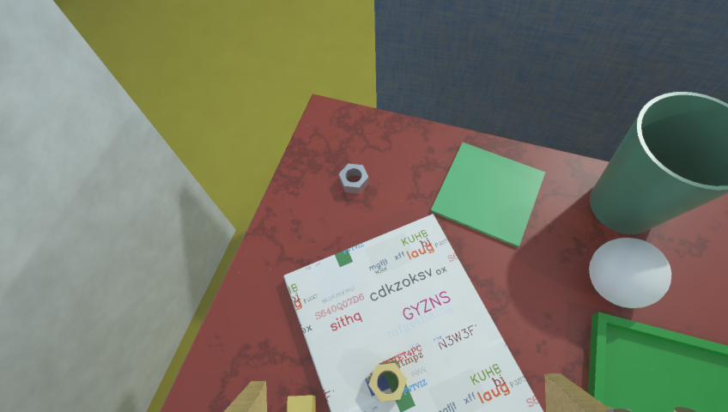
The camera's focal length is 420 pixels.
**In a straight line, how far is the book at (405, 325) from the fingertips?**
about 21.6 cm

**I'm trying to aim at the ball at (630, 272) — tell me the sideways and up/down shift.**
18.7 cm right, 1.4 cm up

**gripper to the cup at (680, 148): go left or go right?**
right

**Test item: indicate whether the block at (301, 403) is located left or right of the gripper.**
left

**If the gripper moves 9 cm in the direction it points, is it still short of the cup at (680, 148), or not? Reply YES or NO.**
YES

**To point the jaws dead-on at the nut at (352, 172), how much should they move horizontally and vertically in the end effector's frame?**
2.9 cm left, 10.0 cm up

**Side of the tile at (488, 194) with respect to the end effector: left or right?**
right

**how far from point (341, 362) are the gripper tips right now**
about 21.3 cm

